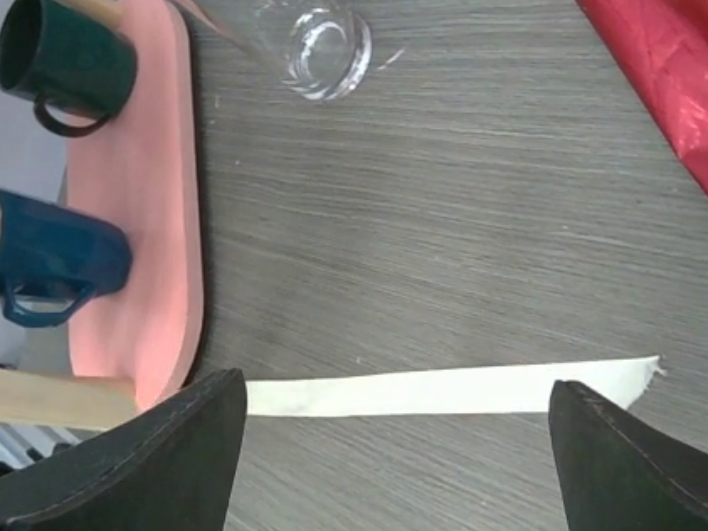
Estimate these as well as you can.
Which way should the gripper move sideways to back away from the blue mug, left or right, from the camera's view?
right
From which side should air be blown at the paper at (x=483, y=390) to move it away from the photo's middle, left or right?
left
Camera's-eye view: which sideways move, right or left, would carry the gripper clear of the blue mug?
right
